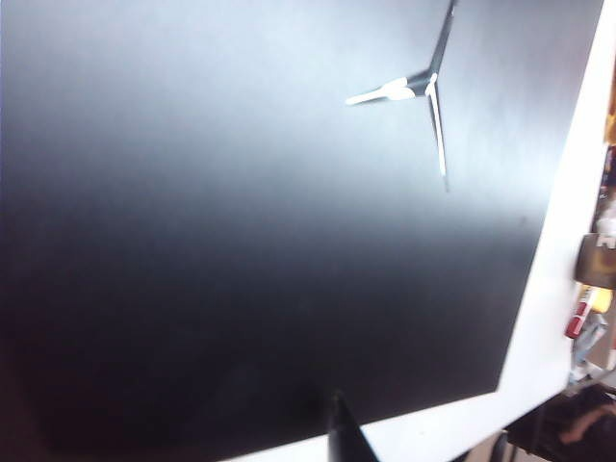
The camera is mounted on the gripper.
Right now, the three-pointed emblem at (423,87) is 90 millimetres from the gripper tips.
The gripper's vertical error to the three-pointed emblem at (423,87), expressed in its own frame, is 56 millimetres up.
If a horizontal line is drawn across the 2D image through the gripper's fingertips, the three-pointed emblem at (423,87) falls above it.
